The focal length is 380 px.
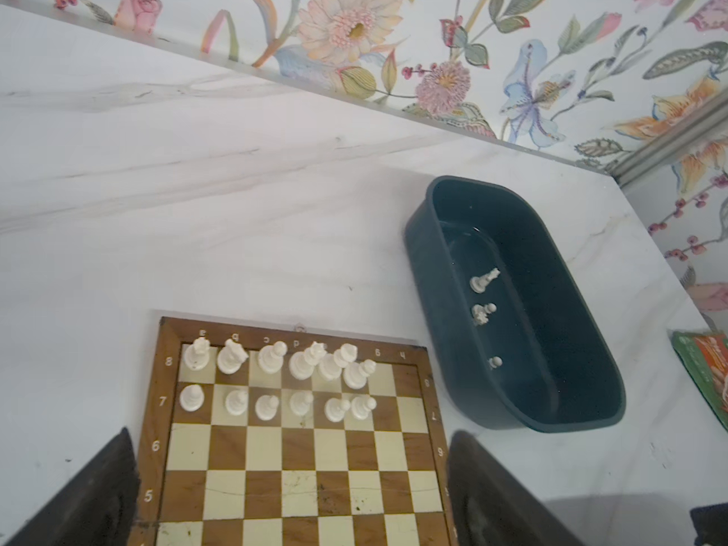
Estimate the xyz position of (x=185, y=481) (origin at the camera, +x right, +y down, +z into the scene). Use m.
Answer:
(-0.113, 0.123, 0.232)

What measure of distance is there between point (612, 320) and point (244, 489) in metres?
0.523

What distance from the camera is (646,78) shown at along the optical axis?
2.267ft

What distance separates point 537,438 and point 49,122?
545 mm

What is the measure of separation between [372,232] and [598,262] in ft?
1.266

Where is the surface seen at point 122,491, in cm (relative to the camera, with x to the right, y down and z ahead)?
(-5.6, 4.7, 8.2)

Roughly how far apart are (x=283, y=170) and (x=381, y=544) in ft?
1.069

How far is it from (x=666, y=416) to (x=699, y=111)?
52.8 cm

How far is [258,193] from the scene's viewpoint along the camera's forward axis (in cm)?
38.1

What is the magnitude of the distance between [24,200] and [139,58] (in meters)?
0.216

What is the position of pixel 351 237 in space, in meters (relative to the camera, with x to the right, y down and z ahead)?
(-0.017, -0.038, 0.417)

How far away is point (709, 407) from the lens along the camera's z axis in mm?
583

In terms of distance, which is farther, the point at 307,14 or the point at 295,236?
the point at 307,14

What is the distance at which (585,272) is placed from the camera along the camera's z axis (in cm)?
60.5

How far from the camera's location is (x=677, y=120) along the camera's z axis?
0.781 meters

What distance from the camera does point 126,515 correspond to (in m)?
0.084

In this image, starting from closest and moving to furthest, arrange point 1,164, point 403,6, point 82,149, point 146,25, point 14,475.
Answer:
1. point 14,475
2. point 1,164
3. point 82,149
4. point 146,25
5. point 403,6

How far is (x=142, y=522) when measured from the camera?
0.213 metres

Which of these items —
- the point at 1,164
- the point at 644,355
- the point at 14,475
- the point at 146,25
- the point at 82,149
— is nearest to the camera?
the point at 14,475

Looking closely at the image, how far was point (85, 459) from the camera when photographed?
220 mm

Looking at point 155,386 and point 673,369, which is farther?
point 673,369

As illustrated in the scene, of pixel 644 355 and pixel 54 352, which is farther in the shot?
pixel 644 355

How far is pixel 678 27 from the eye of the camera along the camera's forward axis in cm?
62.1
